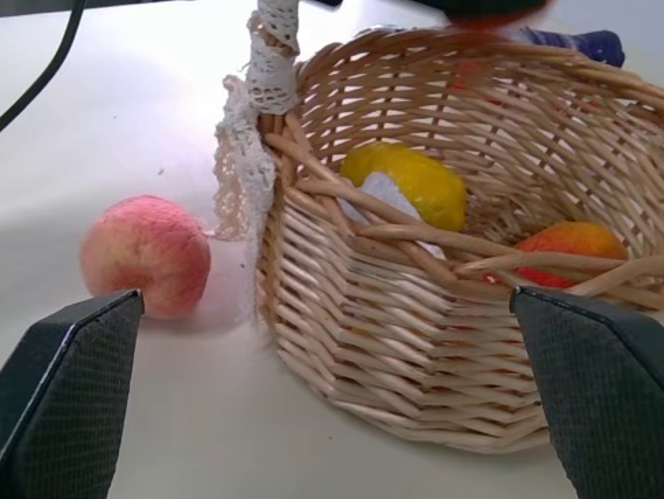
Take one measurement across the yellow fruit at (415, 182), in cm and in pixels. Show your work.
Physical size ≈ 6.5 cm
Opposite edges: (353, 150), (464, 208)
Size in the image = √((464 - 353)² + (208 - 150)²) = 125 px
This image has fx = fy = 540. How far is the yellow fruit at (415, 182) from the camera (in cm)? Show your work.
Depth = focal length × physical size / size in the image = 540 × 6.5 / 125 = 28.1 cm
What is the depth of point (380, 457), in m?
0.211
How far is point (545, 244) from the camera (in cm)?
24.3
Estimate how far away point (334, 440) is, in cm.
21.6
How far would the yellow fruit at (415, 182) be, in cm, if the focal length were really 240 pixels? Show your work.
Depth = focal length × physical size / size in the image = 240 × 6.5 / 125 = 12.5 cm
